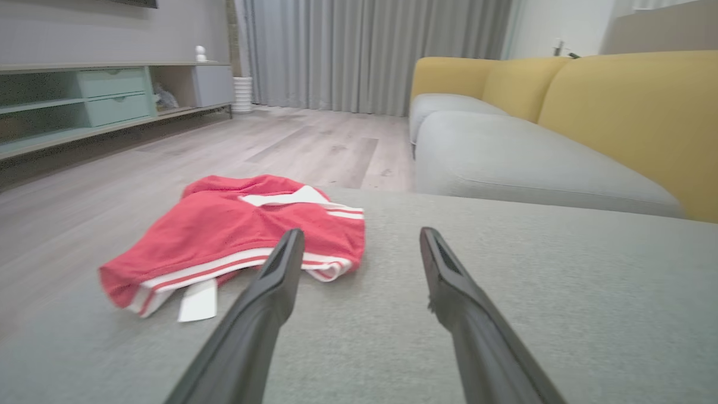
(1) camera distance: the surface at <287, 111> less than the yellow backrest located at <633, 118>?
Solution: no
